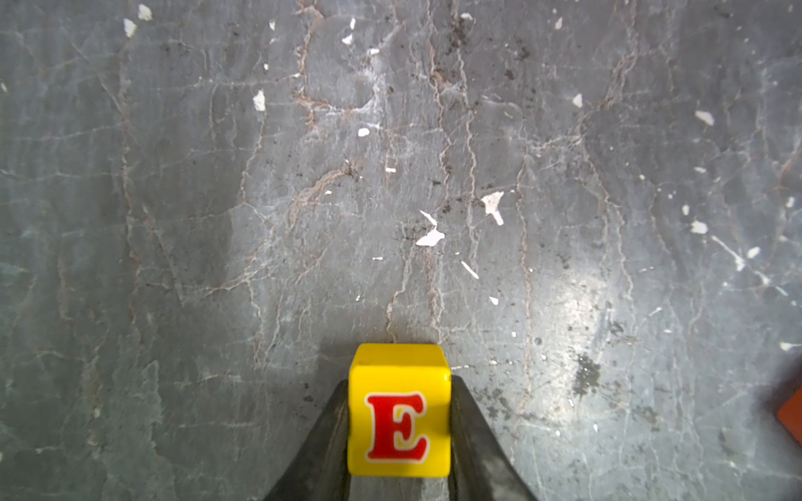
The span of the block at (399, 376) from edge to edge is 3 centimeters.
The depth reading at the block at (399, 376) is 8 centimeters.
